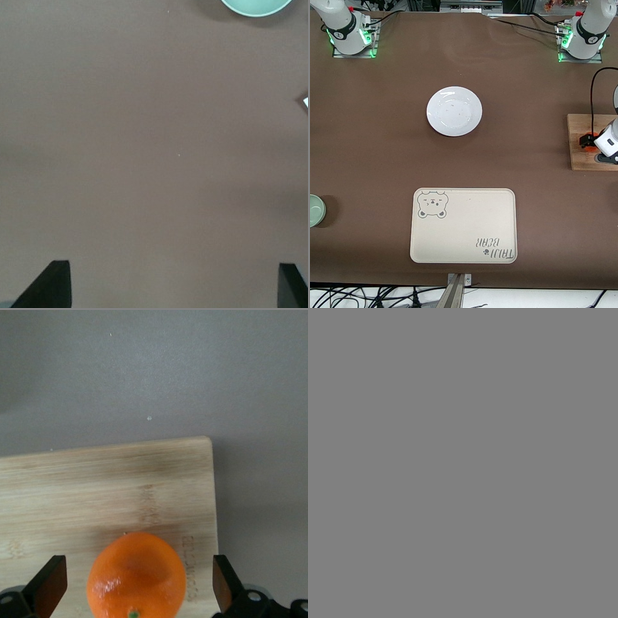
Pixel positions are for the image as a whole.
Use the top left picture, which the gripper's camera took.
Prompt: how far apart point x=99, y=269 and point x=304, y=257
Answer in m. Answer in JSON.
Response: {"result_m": 0.353}

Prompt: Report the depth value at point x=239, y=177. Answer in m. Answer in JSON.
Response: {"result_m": 0.556}

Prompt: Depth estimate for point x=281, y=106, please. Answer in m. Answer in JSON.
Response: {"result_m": 0.516}

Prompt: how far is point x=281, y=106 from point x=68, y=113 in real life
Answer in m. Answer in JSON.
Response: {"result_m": 0.323}

